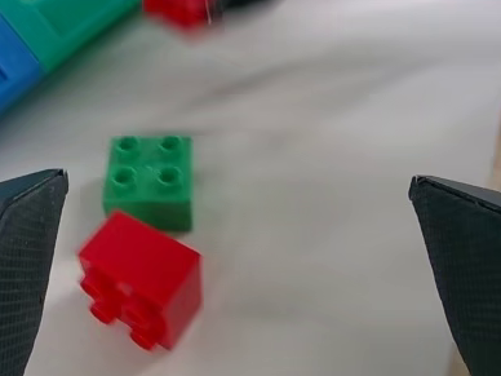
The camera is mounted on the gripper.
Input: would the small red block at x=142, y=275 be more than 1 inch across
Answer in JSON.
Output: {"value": true}
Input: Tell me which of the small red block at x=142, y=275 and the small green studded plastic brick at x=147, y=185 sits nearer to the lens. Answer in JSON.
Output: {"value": "small red block"}
